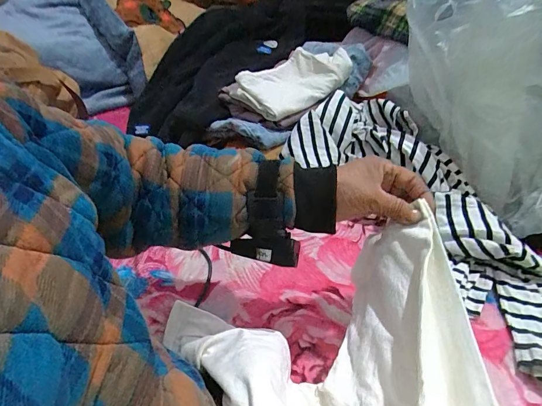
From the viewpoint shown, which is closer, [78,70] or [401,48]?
[401,48]

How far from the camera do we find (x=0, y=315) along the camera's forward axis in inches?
5.58

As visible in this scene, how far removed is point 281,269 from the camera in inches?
21.04

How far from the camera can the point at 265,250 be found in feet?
1.257

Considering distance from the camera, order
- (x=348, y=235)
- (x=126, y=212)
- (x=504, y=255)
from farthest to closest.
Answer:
(x=348, y=235) > (x=504, y=255) > (x=126, y=212)

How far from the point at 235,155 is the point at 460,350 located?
263 millimetres

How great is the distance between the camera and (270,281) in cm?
52.1

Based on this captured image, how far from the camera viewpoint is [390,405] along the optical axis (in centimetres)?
33.3

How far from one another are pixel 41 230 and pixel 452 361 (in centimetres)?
30.8

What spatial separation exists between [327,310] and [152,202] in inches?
10.86

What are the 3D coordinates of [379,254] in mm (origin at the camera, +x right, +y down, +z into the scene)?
(117, 56, 393)

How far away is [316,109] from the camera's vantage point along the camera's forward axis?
61.9 cm

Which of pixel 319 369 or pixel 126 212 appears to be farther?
pixel 319 369

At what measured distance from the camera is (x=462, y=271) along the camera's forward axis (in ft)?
1.642

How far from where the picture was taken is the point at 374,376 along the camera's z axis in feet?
1.196

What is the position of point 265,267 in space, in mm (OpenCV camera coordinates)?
(-8, 94, 534)

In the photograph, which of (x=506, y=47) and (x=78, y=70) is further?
(x=78, y=70)

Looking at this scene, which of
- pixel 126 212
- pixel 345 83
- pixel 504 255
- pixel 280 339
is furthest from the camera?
pixel 345 83

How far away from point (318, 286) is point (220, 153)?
0.249 metres

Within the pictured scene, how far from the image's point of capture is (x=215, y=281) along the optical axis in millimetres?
525

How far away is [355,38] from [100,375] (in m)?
0.714

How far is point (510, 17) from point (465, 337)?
41.1cm

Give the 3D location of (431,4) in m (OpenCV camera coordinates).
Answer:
(0.226, -0.280, 0.513)
